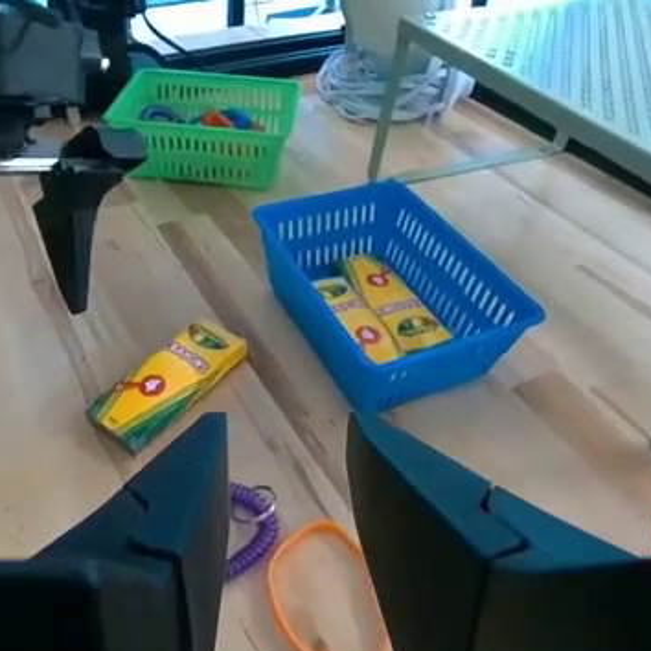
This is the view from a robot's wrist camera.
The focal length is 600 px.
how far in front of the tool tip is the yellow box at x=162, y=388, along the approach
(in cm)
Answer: 20.3 centimeters
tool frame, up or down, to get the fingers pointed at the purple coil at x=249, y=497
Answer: down
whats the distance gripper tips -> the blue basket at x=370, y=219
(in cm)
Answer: 33.7 centimeters
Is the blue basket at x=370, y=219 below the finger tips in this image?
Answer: no
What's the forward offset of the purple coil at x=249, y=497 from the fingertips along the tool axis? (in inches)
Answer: 5.8 inches
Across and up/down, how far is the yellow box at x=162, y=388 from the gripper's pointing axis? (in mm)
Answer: 55 millimeters left, then 92 millimeters down
